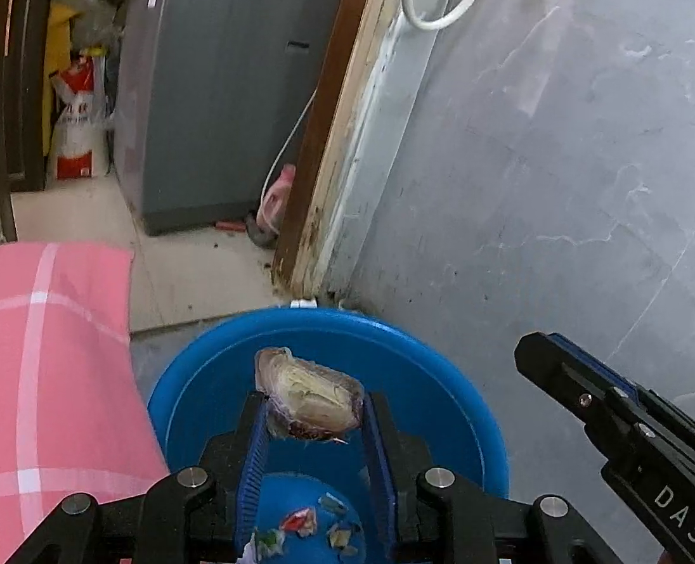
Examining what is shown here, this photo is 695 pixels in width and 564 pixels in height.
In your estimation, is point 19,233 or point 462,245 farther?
point 19,233

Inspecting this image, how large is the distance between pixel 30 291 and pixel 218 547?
181mm

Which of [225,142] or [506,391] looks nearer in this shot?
[506,391]

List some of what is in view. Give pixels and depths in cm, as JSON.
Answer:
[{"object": "onion scrap", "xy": [307, 403], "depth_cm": 10.8}, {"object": "blue tub", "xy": [456, 384], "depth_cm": 32.7}]

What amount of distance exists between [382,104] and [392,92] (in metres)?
0.03

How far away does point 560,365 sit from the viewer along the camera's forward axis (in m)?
0.13

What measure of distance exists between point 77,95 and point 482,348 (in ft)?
4.87

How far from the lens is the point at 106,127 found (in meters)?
1.20

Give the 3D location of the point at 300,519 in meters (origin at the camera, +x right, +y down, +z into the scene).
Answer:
(-0.053, 0.294, 0.417)

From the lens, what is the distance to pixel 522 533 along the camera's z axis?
63mm

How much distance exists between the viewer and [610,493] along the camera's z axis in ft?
1.60

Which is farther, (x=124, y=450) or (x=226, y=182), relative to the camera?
(x=226, y=182)

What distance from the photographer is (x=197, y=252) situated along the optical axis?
106.2 cm

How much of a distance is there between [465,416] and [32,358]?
0.31 m

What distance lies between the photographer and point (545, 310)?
1.993ft

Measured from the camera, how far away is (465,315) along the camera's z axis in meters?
0.75

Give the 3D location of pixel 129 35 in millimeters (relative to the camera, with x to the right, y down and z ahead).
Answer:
(-653, -790, 892)

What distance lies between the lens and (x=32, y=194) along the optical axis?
1043 mm
